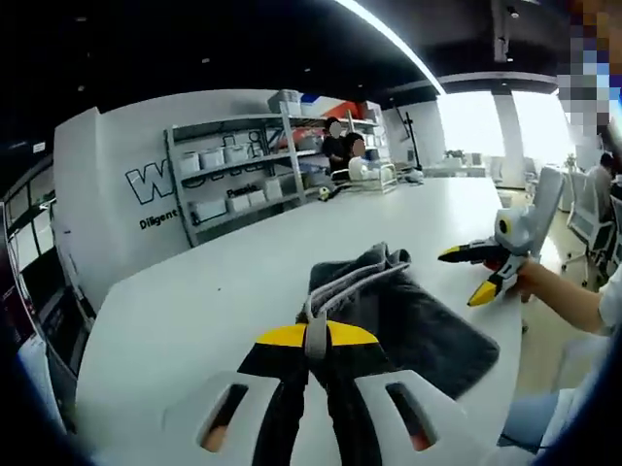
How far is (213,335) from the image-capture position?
305mm

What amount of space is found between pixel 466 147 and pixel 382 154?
7.886 feet

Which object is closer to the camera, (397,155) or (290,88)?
(290,88)

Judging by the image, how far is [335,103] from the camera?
13.252 ft

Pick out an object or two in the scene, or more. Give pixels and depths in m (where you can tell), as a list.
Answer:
- wire rack [367,175]
- white table [185,301]: 0.433 m
- dark grey towel [428,325]: 0.226 m

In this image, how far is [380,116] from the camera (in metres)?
4.64

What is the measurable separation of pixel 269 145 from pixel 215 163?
119.1 cm

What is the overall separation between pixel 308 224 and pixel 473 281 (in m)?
0.70

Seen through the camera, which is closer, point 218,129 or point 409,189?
point 409,189

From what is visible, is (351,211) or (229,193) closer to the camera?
(351,211)

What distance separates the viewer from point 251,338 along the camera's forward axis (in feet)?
0.96

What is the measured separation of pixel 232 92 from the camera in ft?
8.01

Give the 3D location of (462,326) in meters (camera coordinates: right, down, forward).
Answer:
(0.199, 0.127, 0.204)

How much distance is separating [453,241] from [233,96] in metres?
3.33

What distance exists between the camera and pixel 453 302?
0.868 ft

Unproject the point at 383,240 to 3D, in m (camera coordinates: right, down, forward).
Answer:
(0.197, 0.021, 0.572)

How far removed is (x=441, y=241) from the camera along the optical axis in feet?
1.55

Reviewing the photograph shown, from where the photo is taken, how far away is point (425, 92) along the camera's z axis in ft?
13.18
